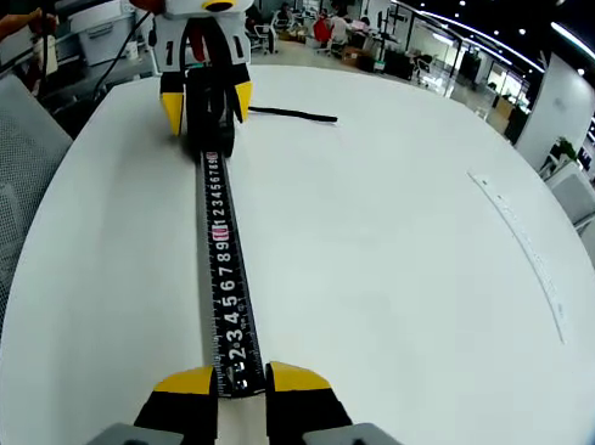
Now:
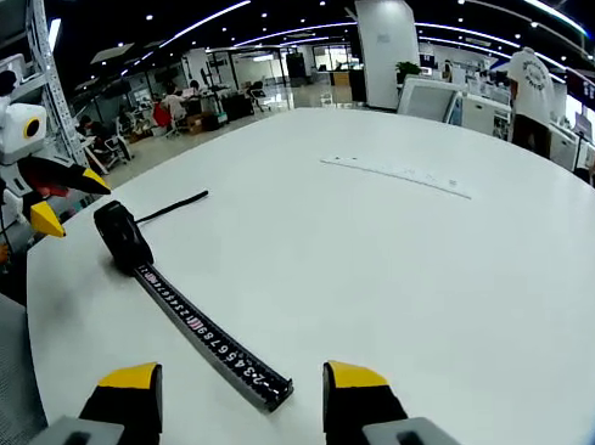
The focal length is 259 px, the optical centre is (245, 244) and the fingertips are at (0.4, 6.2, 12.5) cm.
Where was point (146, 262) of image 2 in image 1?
[221, 151]
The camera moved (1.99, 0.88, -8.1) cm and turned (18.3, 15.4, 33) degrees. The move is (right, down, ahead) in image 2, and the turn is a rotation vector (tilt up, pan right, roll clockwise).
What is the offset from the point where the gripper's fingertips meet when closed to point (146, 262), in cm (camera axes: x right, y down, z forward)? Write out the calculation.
Same point in image 1: (221, 151)
Lens distortion: too large to triangulate
Estimated depth ≈ 30.6 cm
Right of the camera ≈ -12.3 cm
Down from the camera ≈ 2.2 cm
Offset = (right, down, depth) - fingertips = (-12.3, 2.2, 30.6) - (0.4, 6.2, 12.5) = (-12.7, -4.0, 18.1) cm
Between the fingers? no
